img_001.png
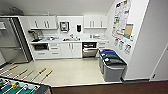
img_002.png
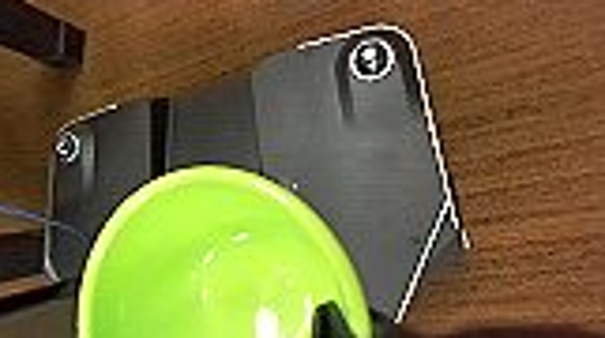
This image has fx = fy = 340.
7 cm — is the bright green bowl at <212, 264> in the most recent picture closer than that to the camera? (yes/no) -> No.
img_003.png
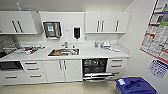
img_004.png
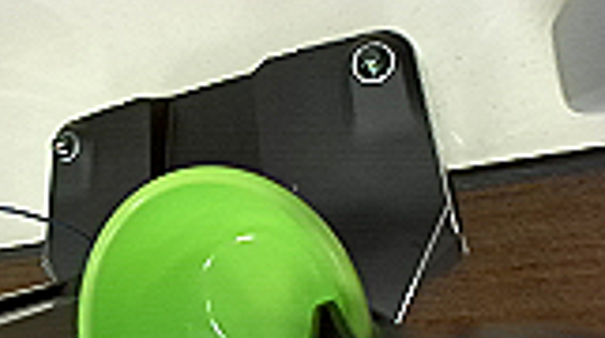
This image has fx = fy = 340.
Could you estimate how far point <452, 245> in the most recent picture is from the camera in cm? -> It's 39.6 cm away.
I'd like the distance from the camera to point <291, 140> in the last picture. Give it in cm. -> Maybe 46.2 cm.
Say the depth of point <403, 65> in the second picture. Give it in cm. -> Approximately 43.0 cm.
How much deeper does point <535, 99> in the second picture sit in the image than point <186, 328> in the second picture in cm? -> Point <535, 99> in the second picture is 40.8 cm farther back.
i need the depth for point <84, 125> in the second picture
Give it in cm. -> I'd say 60.7 cm.
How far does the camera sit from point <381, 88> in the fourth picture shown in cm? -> 43.5 cm or so.
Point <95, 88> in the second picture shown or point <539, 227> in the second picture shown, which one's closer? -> Point <539, 227> in the second picture shown.
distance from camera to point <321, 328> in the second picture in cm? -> About 10.5 cm from the camera.
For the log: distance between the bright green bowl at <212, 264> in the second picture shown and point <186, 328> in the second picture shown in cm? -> My estimate is 3.0 cm.
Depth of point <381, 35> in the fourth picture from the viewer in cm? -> Point <381, 35> in the fourth picture sits about 44.4 cm away.
